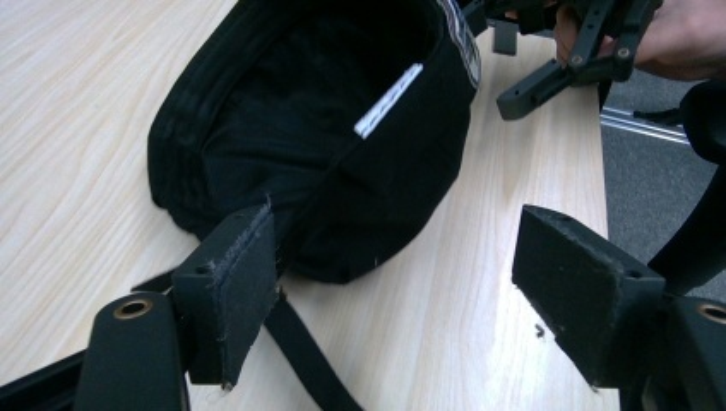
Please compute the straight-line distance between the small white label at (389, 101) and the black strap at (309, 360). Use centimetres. 12.1 centimeters
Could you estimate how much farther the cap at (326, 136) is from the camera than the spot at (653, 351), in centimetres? 20.7 centimeters
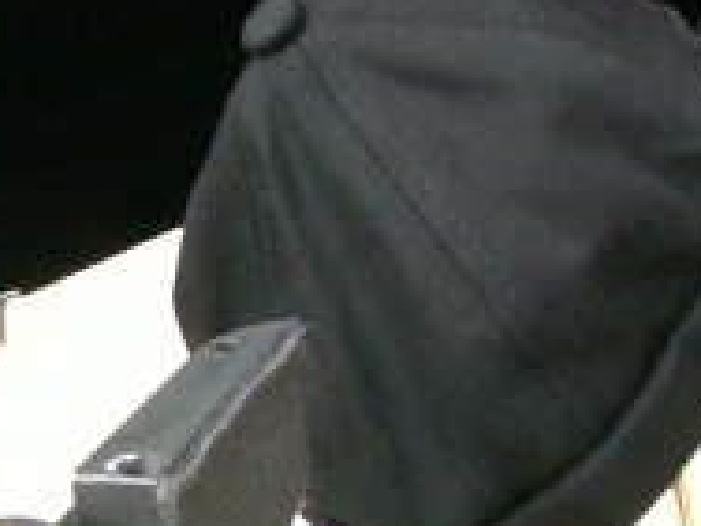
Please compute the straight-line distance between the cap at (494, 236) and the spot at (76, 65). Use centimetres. 106.1 centimeters
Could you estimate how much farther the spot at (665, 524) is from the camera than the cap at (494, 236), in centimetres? 17.3 centimeters
